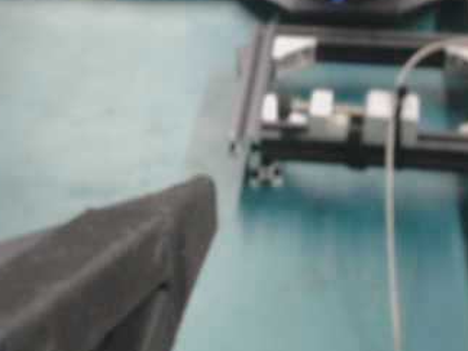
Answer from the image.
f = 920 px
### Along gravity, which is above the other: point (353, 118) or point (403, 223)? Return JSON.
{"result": "point (353, 118)"}

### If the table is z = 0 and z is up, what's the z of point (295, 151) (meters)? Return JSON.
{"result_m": 0.025}

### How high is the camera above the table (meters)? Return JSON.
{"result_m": 0.351}

